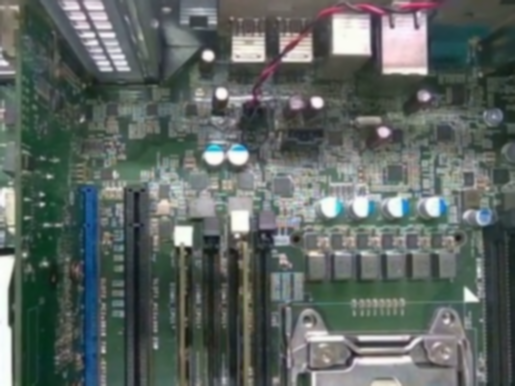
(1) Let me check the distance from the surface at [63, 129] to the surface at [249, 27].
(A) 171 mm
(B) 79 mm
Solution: B
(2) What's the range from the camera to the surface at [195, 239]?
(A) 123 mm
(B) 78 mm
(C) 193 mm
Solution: C
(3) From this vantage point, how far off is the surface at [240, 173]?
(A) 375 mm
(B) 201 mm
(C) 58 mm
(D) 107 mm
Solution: B
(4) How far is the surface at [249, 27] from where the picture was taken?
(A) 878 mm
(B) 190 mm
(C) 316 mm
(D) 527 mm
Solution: B
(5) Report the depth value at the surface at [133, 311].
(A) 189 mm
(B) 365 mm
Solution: A
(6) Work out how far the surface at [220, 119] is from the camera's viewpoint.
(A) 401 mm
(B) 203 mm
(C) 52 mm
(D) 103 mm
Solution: B
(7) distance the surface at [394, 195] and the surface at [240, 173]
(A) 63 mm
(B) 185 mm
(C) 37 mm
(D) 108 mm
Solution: A
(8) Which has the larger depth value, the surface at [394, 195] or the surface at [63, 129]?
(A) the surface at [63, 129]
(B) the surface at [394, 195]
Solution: B
